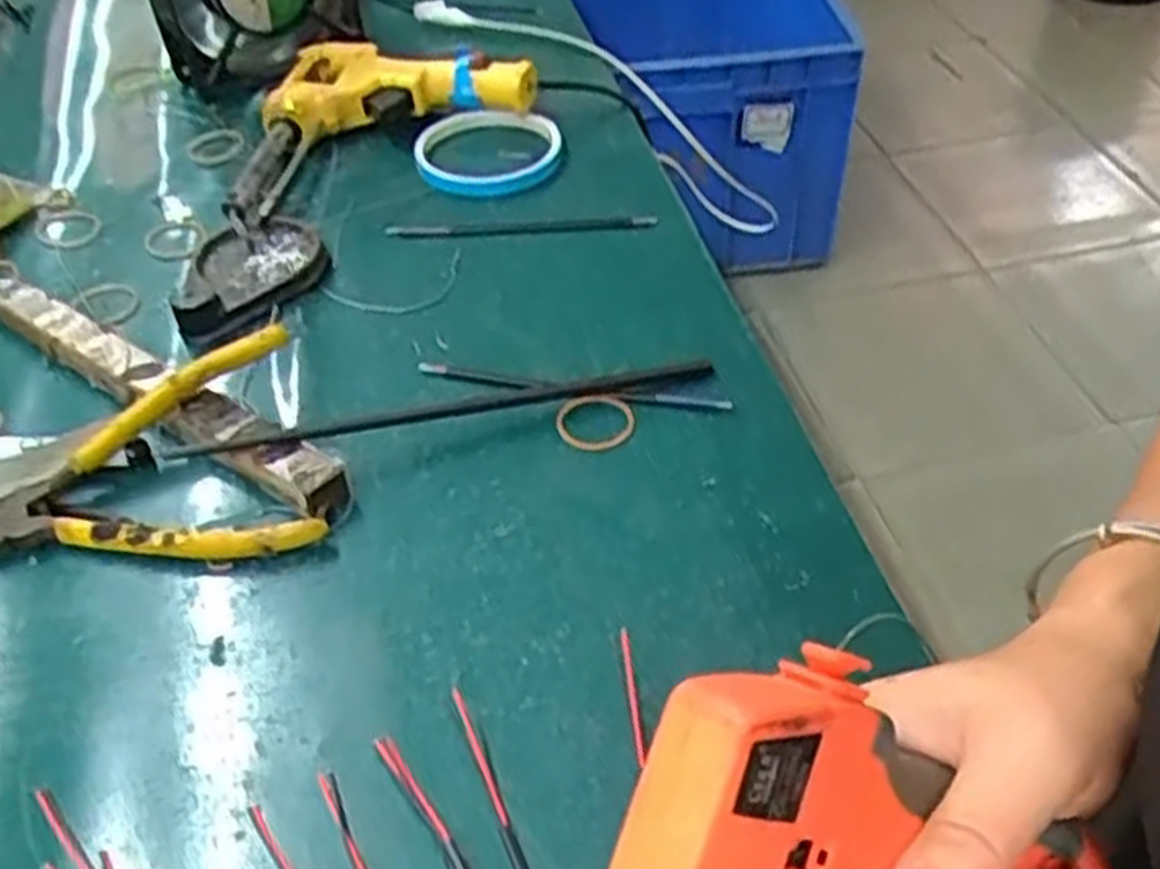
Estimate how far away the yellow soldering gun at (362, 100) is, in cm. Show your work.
Opposite edges: (223, 206), (536, 70)
Actual size ~ 20.2 cm
Size in the image = sqrt((536 - 223)**2 + (206 - 70)**2) = 341 px
Focal length ~ 1090 px
Distance from the camera = focal length * actual size / size in the image = 1090 * 20.2 / 341 = 64.6 cm
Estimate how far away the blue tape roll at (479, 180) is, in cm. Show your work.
Opposite edges: (413, 154), (563, 154)
Actual size ~ 8.8 cm
Size in the image = 563 - 413 = 150 px
Distance from the camera = focal length * actual size / size in the image = 1090 * 8.8 / 150 = 63.9 cm
